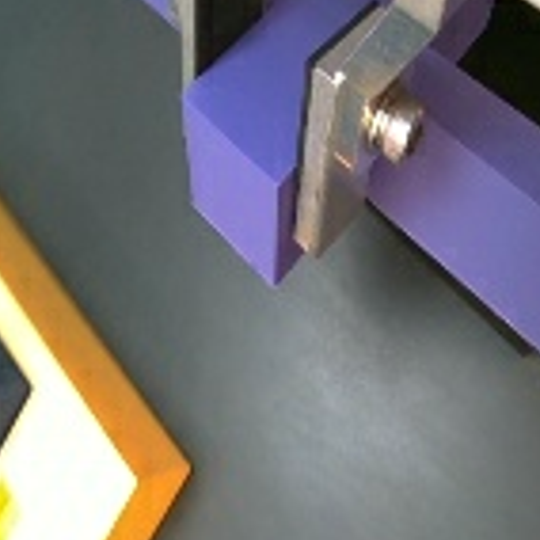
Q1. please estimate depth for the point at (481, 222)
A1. Maybe 15 centimetres.

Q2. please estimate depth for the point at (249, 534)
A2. Maybe 27 centimetres.

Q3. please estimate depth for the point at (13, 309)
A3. Maybe 26 centimetres.

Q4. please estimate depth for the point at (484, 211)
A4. Maybe 15 centimetres.

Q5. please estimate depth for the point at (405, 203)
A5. Maybe 17 centimetres.

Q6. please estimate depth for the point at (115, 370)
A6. Maybe 29 centimetres.

